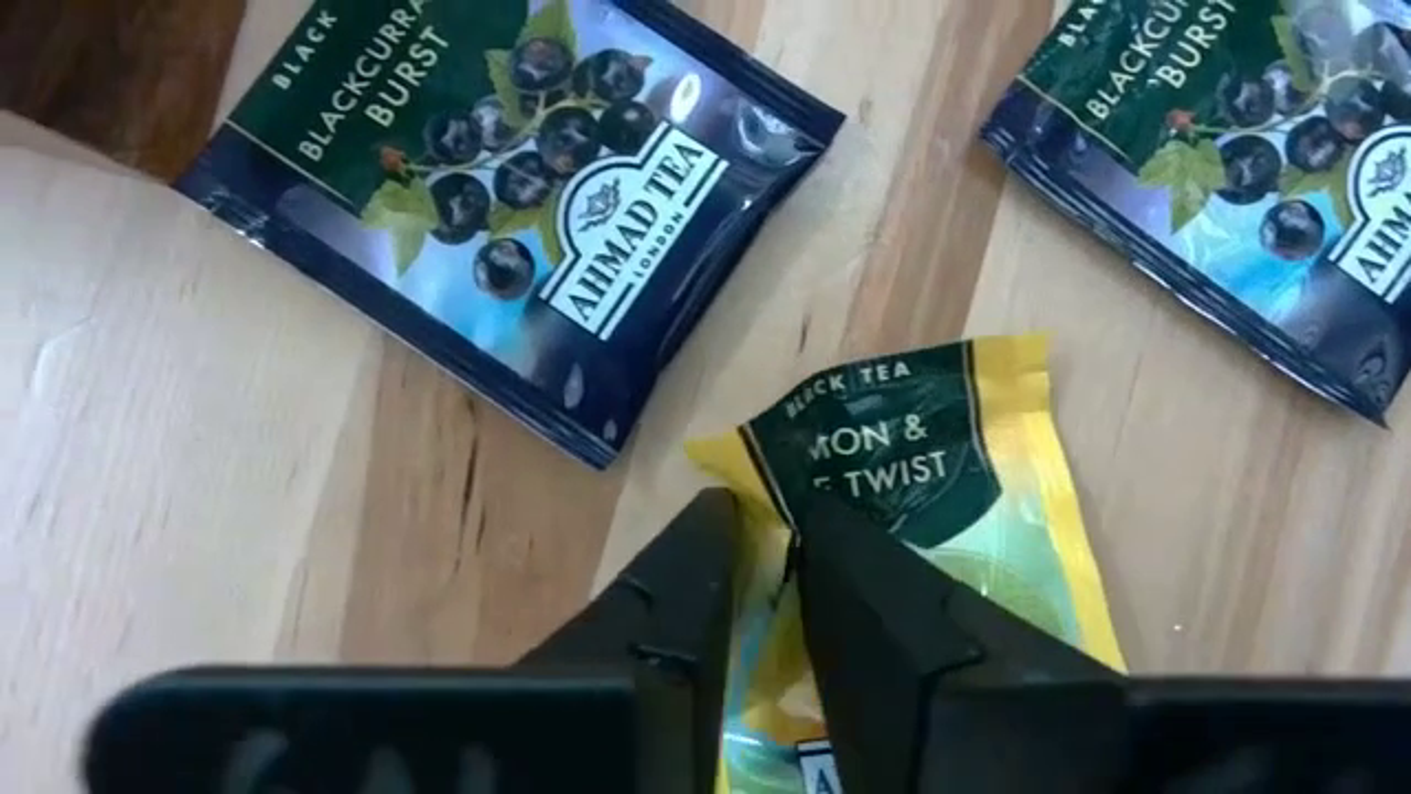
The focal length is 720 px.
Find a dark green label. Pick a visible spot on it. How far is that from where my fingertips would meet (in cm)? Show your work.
Where the fingertips would meet: pixel (776, 527), depth ~ 11.0 cm
Dark green label: pixel (874, 440), depth ~ 8.5 cm
Ahead = object depth - fingertip depth = 8.5 - 11.0 = -2.5 cm
Right of the fingertips ~ 0.9 cm
Down from the fingertips ~ -1.5 cm
Total distance = sqrt(ahead**2 + right**2 + down**2) = sqrt((-2.5)**2 + 0.9**2 + (-1.5)**2) = 3.1 cm
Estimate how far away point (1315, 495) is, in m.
0.087
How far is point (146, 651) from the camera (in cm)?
8.9
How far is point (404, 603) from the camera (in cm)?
8.9
